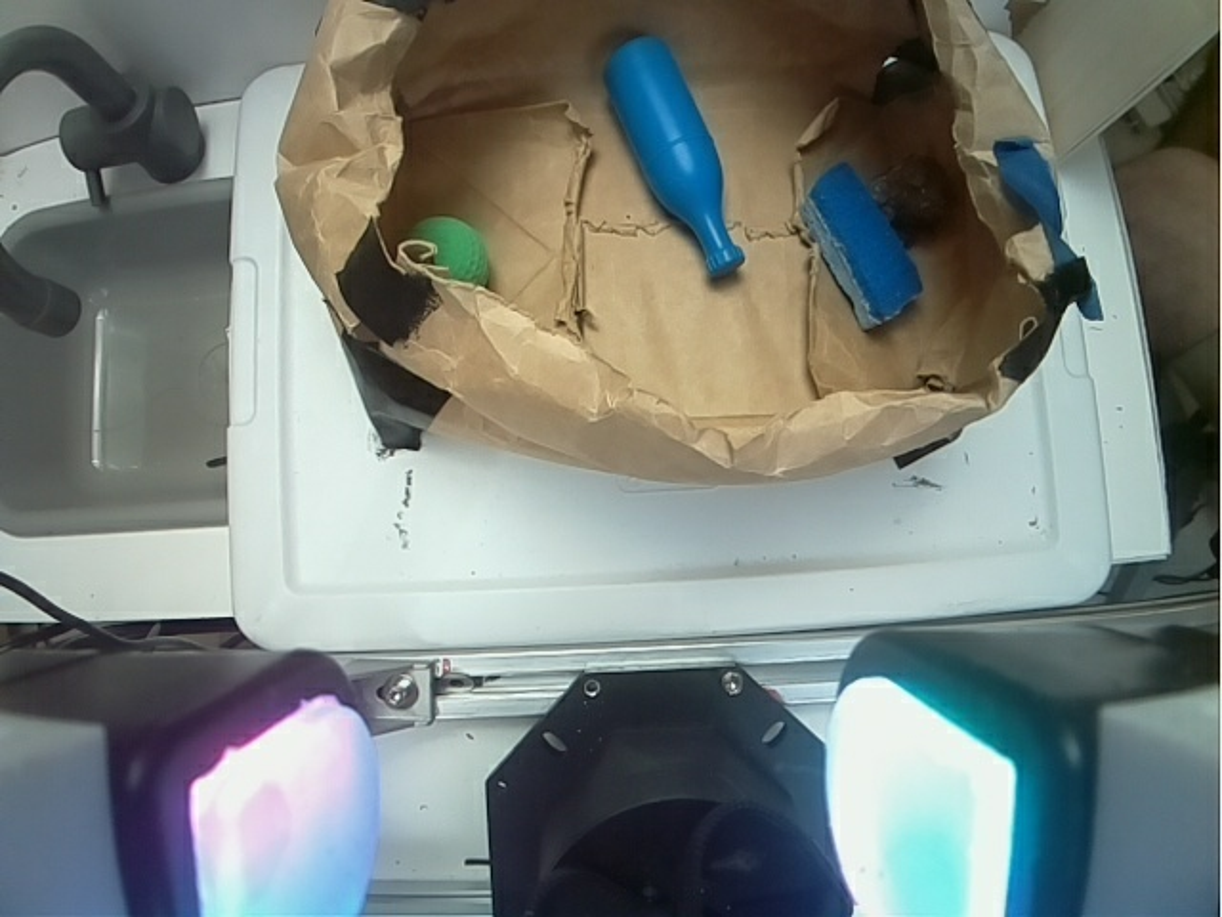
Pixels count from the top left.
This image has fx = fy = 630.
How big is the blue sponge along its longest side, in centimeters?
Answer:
Around 6.9 cm long.
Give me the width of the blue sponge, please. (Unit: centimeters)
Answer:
I'd put it at 3.1 cm.
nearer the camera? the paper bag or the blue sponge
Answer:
The paper bag is closer.
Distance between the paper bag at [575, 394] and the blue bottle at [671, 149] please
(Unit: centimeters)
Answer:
roughly 16.1 cm
